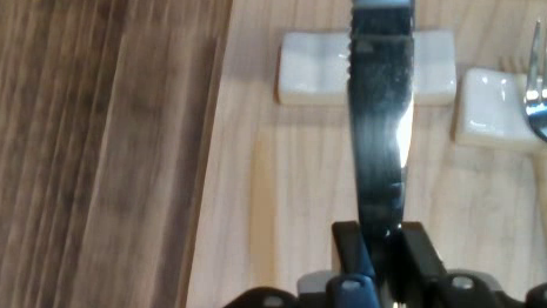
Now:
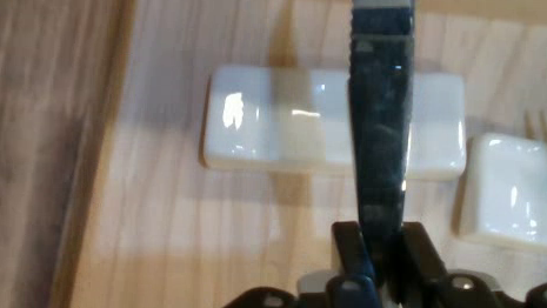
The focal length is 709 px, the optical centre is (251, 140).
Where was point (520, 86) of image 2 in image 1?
[496, 41]
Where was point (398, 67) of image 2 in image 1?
moved
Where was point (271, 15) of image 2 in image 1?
[320, 1]
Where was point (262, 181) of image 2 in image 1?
[319, 115]
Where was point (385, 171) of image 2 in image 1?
moved
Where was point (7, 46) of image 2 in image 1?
[170, 1]
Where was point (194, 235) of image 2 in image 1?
[272, 148]
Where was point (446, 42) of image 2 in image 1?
[443, 14]
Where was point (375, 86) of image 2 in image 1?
moved
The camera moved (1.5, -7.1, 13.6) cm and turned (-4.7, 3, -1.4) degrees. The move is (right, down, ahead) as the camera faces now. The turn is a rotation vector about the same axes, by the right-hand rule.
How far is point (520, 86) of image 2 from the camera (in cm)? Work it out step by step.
Match in image 1: (496, 41)
Lens distortion: small
Corrected for the turn = (496, 41) rotated by (4.7, -3, 1.4) degrees = (461, -11)
Parallax in y = -11 - 86 = -97 px
Pixels from centre = -11 - 140 = -151 px
Depth = (focal length * move down - pixels from centre * move ahead) / parallax = (709 * (-7.1) - (-151) * 13.6) / (-97) = (-5033.9 - (-2053.6)) / (-97) = -2980.3 / (-97) = 30.7 cm
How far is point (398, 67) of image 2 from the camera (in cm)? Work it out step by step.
Match in image 1: it moved, so can't triangulate
Depth by eye ~ 15.5 cm
